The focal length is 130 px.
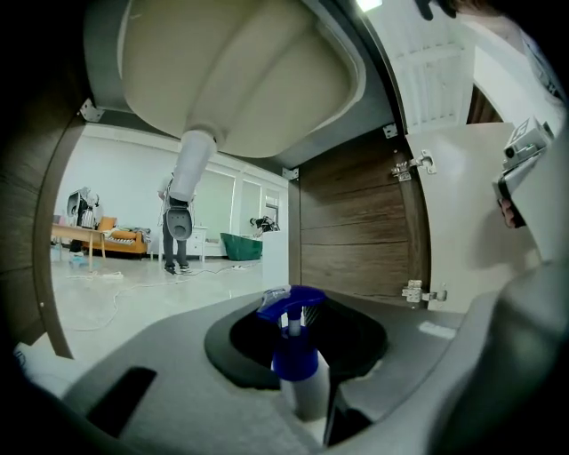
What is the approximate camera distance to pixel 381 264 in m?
0.292

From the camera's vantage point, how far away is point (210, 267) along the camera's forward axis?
2.177 m

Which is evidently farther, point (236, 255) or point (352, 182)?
point (236, 255)

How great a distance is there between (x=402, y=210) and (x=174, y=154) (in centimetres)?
473.5

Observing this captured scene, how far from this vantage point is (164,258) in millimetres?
2270

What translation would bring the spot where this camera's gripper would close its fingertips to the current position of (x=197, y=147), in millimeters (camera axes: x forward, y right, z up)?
(34, -127, 157)

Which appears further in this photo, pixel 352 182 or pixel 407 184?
pixel 352 182

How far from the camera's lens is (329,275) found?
40.1 centimetres

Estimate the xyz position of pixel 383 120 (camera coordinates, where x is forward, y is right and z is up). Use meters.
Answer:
(0.275, 0.272, 0.298)

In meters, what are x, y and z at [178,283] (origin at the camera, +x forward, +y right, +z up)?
(1.076, -1.112, -0.601)

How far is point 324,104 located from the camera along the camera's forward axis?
19.7 cm

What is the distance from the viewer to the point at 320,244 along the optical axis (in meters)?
0.439

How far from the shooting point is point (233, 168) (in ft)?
12.979

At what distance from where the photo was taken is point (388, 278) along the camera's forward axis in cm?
27.5

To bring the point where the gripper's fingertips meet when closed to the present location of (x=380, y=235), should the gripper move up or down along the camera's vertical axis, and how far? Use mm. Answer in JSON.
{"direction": "up", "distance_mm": 28}

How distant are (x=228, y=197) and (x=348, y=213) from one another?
4.273 meters

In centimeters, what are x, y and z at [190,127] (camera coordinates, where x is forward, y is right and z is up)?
(13.9, -13.6, 13.7)

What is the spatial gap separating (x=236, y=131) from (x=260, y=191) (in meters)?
4.936

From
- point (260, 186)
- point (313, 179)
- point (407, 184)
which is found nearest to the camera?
point (407, 184)

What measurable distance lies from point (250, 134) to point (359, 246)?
0.372m

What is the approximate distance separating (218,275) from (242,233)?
2.670 meters

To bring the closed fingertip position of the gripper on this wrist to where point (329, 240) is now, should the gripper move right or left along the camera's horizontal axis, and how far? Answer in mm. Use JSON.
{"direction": "right", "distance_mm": 124}

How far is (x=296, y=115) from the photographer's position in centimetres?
20.5

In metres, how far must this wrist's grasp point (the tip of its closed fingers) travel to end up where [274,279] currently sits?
1.532

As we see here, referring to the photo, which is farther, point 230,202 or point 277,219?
point 277,219

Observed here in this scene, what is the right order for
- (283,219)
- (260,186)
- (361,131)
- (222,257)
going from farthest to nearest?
(283,219) > (260,186) > (222,257) > (361,131)

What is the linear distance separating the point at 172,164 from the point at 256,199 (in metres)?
2.873
